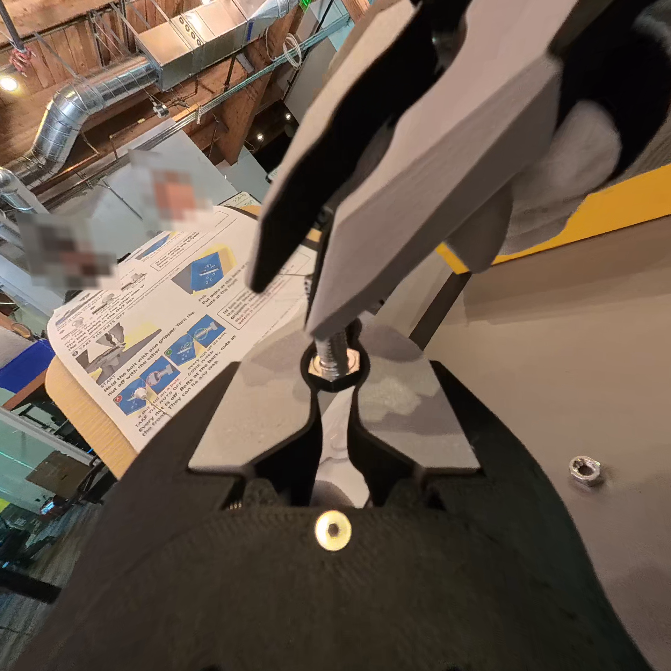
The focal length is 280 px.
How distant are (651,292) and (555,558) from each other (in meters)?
0.33

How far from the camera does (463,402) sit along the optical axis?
0.258ft

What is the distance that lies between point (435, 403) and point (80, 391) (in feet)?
1.21

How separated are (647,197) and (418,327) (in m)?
0.28

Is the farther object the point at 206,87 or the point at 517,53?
the point at 206,87

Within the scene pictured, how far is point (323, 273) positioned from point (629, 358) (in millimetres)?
293

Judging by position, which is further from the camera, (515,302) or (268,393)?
(515,302)

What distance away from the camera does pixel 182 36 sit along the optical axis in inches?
101.32

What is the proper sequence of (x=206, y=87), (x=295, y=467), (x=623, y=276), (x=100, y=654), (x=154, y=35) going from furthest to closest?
(x=206, y=87) > (x=154, y=35) > (x=623, y=276) > (x=295, y=467) > (x=100, y=654)

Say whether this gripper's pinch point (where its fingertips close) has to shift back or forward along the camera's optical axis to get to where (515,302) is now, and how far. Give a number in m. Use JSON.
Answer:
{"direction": "forward", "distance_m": 0.210}

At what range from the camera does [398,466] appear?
0.211 ft

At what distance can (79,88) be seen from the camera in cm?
226.0

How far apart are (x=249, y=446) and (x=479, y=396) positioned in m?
0.29

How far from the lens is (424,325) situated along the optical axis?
45.1 cm

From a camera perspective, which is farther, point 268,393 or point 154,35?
point 154,35

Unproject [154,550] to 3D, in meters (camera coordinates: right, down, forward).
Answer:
(-0.030, 0.036, 0.047)

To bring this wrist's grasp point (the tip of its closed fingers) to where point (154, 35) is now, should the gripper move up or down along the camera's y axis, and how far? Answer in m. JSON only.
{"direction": "up", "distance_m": 2.616}

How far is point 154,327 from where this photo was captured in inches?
12.74

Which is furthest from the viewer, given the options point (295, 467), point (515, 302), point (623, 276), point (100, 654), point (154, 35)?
point (154, 35)

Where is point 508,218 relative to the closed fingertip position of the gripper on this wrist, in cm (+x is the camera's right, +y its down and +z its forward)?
(5.2, -2.5, -5.7)

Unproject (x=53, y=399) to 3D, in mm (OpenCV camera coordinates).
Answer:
(-295, 67, 295)

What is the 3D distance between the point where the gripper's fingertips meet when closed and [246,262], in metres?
0.26

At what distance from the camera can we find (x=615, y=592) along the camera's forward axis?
153mm

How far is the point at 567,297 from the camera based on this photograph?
1.007ft

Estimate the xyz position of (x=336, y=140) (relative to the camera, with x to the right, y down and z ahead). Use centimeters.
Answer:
(0.0, -5.7, 8.3)

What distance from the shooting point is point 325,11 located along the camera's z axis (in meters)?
4.71

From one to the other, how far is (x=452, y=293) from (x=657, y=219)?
22.7cm
